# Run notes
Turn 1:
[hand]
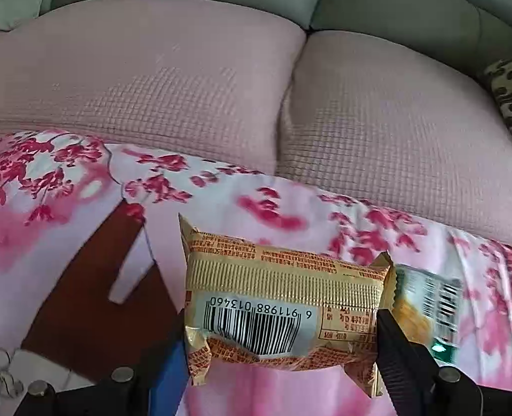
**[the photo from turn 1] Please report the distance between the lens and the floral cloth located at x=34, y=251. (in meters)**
0.158

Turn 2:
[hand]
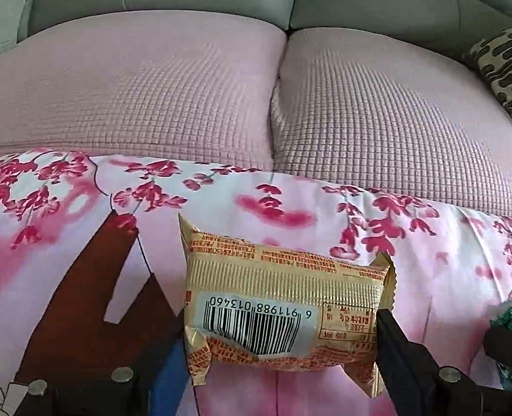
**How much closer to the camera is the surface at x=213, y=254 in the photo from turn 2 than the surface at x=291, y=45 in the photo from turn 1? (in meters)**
0.432

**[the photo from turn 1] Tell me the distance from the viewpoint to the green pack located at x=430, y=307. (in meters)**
0.154

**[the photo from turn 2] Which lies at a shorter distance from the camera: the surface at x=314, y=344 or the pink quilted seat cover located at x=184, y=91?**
surface at x=314, y=344

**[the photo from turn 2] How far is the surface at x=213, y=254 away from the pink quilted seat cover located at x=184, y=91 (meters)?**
0.270

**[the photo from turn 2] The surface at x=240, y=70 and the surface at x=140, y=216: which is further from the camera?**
surface at x=240, y=70

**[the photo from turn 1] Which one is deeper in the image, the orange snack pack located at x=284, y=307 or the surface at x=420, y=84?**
surface at x=420, y=84

